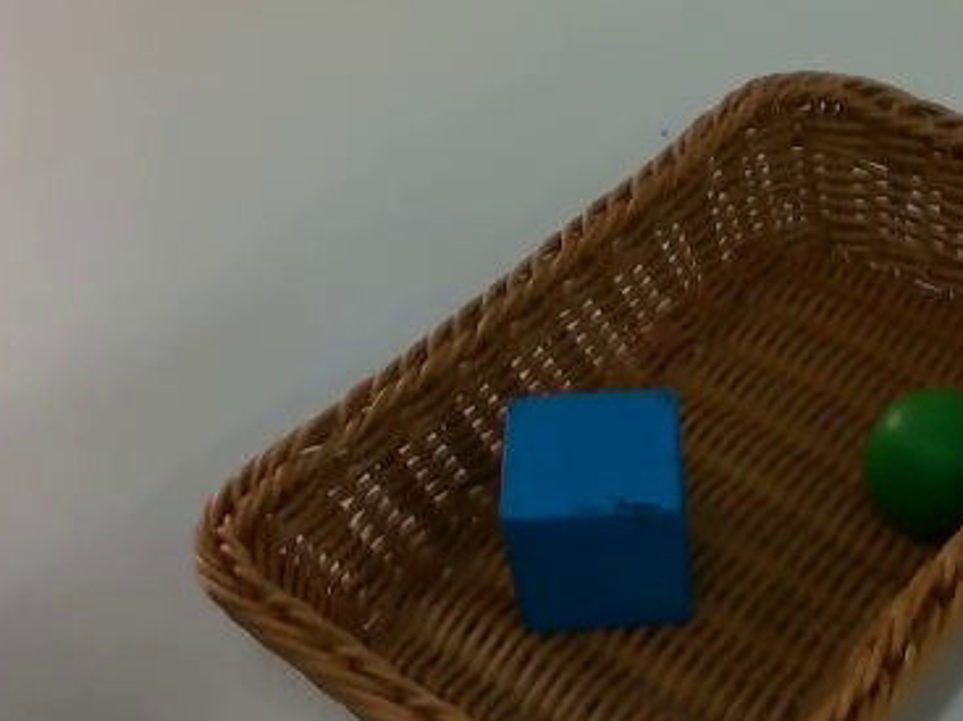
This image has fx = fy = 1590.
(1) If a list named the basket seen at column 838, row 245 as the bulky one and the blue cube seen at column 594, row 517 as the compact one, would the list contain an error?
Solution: No
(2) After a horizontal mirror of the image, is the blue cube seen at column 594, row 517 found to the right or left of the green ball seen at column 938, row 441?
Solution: Right
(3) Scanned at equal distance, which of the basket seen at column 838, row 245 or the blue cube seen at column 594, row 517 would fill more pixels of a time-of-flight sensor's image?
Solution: The basket
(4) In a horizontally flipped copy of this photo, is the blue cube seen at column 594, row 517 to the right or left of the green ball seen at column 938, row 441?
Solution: Right
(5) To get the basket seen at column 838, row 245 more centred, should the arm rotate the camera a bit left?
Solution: No
